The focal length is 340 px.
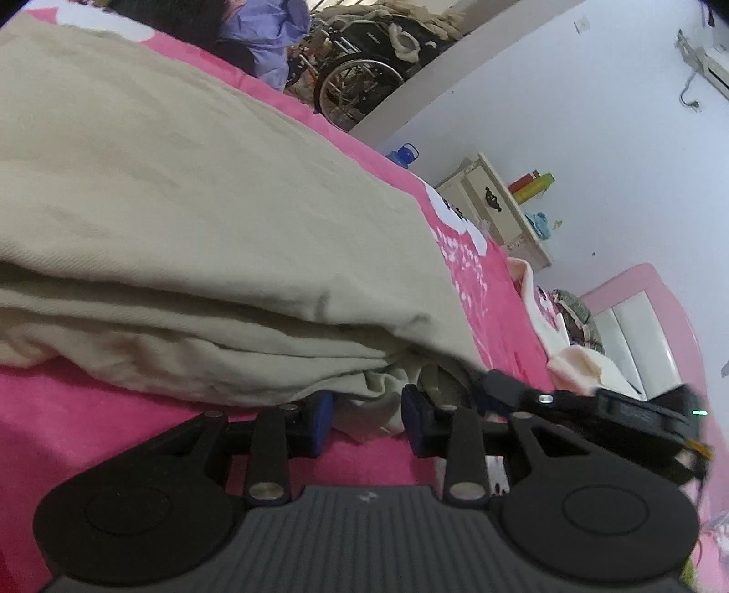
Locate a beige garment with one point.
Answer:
(218, 237)

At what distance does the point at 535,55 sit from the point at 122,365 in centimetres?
168.3

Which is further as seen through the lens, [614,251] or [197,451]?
[614,251]

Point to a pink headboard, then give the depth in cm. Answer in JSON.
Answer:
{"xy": [638, 319], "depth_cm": 115.4}

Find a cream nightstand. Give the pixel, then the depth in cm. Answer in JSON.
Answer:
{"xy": [496, 210], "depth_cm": 142.3}

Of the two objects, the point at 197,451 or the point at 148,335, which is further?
the point at 148,335

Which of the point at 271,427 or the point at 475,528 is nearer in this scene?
the point at 475,528

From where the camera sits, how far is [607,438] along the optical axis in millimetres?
172

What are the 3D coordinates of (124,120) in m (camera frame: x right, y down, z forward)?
(-0.113, -0.089, 0.108)

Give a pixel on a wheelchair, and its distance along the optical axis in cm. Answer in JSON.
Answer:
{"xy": [364, 77], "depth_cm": 146.7}

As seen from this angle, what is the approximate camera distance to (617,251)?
51.94 inches

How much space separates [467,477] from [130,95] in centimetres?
21.1

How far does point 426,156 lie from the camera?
1.485 m

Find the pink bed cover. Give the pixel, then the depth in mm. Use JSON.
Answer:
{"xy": [91, 419], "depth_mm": 85}

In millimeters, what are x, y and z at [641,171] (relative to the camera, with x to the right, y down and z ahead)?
(1403, -718, 1189)

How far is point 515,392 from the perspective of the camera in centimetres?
21.0

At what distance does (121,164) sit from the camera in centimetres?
10.2

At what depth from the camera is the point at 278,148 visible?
179 millimetres

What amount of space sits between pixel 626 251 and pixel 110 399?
1840mm

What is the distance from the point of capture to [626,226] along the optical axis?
1278mm

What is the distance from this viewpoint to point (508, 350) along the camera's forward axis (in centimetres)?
43.7

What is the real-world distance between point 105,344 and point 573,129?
1.953 meters
